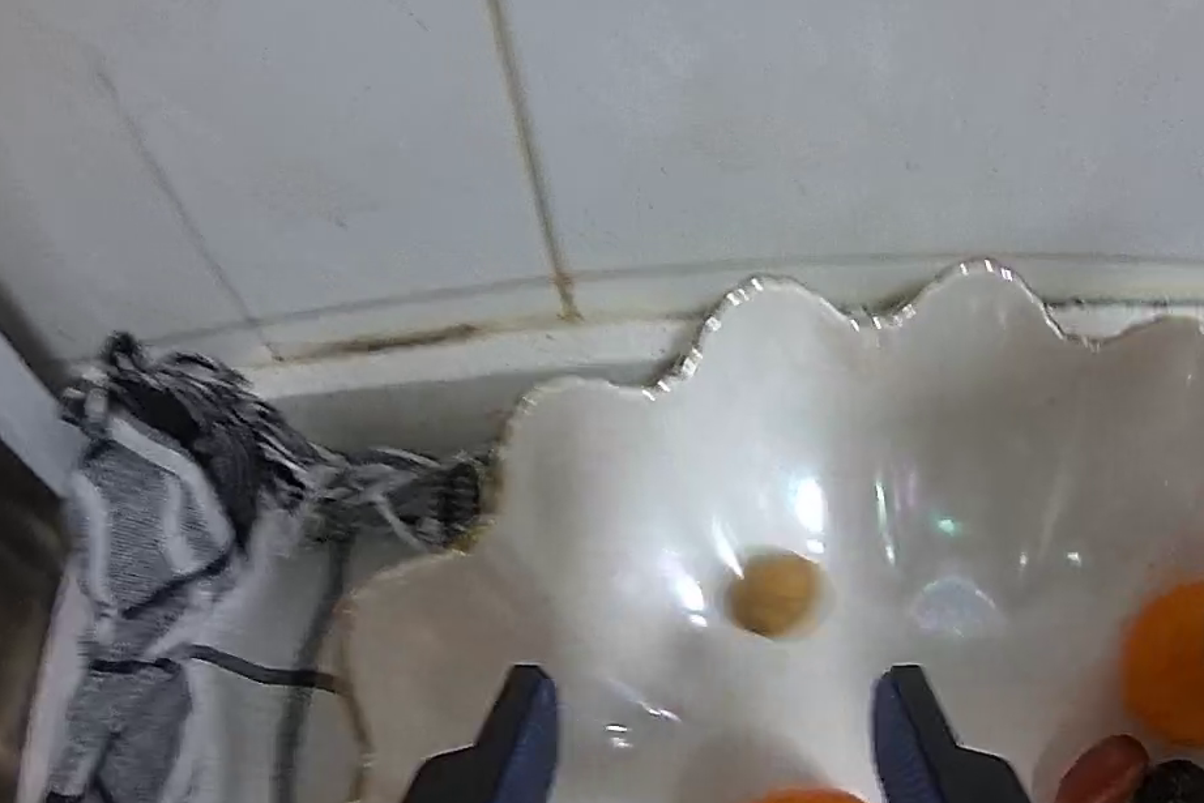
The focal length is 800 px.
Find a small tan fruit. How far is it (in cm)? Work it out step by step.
Location: (777, 596)
Opposite edges: (734, 580), (817, 607)
Span in the image = sqrt((817 - 734)^2 + (607 - 580)^2) = 87 px
Actual span: about 2.4 cm
Distance = focal length * actual span / span in the image = 800 * 2.4 / 87 = 22.1 cm
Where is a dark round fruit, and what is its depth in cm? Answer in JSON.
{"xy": [1178, 798], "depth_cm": 17.0}
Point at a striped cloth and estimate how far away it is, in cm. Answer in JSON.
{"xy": [163, 508], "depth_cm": 20.2}
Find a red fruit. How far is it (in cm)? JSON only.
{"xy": [1104, 772], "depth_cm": 17.4}
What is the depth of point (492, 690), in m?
0.169
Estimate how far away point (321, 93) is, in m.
0.164
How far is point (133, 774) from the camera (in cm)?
18.0
